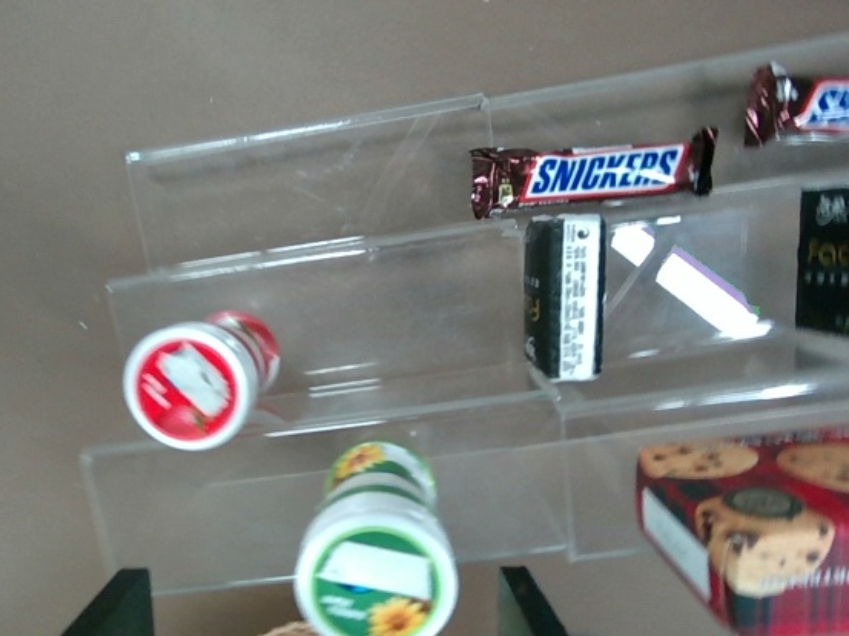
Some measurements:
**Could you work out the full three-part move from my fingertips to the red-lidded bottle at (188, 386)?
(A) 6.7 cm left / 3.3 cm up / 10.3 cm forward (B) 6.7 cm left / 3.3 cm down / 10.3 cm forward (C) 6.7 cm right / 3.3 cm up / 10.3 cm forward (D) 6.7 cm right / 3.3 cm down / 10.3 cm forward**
A

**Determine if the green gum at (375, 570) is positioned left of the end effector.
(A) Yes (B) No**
B

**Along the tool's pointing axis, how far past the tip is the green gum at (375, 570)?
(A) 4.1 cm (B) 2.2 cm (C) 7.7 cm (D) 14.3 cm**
A

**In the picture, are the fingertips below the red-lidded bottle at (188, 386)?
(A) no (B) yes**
B

